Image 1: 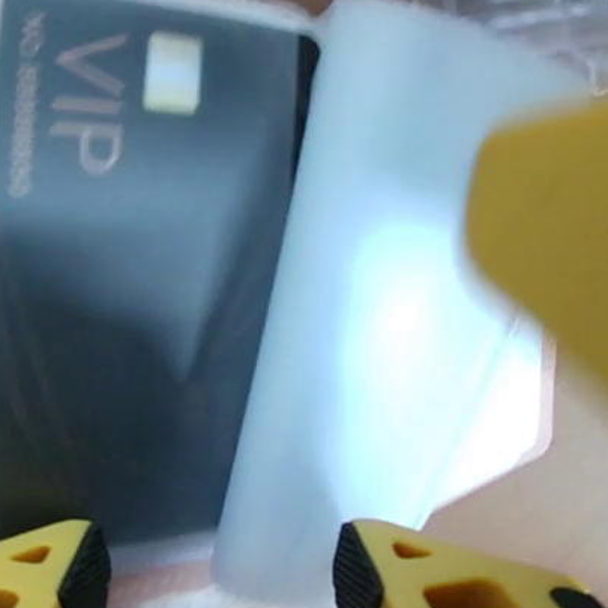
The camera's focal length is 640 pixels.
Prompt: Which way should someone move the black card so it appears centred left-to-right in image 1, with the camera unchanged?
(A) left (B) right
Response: B

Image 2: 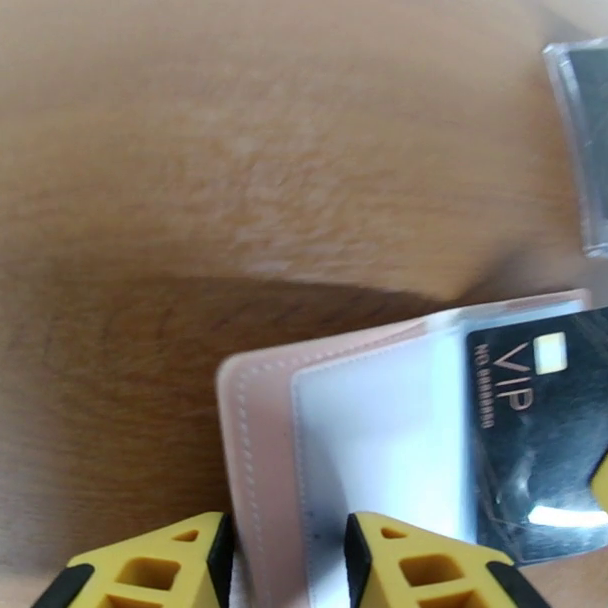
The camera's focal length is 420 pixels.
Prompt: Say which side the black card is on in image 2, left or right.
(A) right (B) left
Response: A

